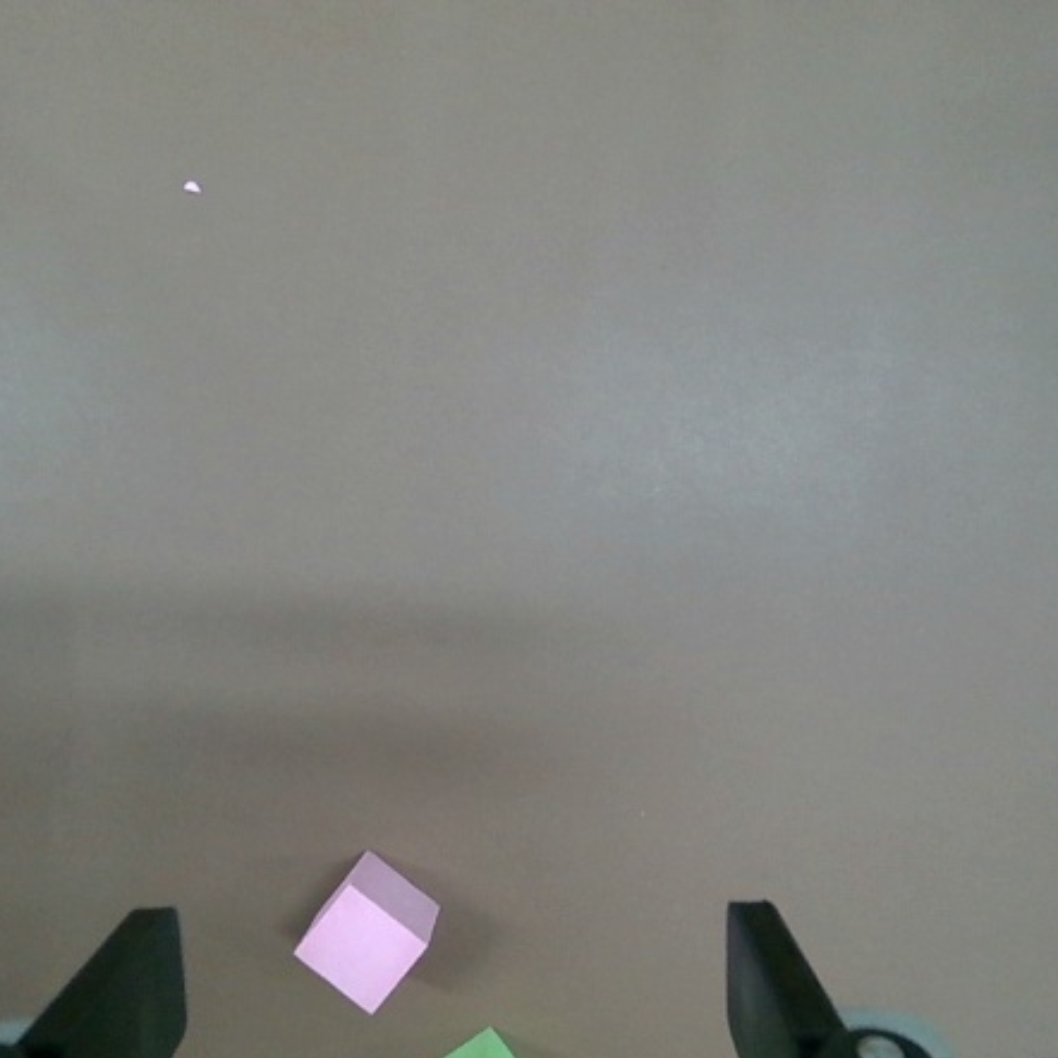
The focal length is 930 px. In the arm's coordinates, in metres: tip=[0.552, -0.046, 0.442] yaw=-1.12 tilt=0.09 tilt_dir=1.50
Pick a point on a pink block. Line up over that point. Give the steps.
Pink block: at (365, 939)
Where the gripper would land: (548, 620)
Gap right in the picture: about -0.113 m
Gap up in the picture: about -0.191 m
Picture right, in the arm's axes = (cos(yaw), sin(yaw)) = (cos(-1.12), sin(-1.12)) = (0.436, -0.900)
Picture up, in the arm's axes = (-sin(yaw), cos(yaw)) = (0.900, 0.436)
Move = gap right * picture right + gap up * picture up = -0.113 * (0.436, -0.900) + (-0.191) * (0.900, 0.436) = (-0.221, 0.018) m
Goal = tip + move = (0.552, -0.046) + (-0.221, 0.018) = (0.331, -0.028) m
Distance to move = sqrt((-0.221)^2 + 0.018^2) = 0.222 m
Already lined up (within 0.02 m)? 0.222 >= 0.02, so no
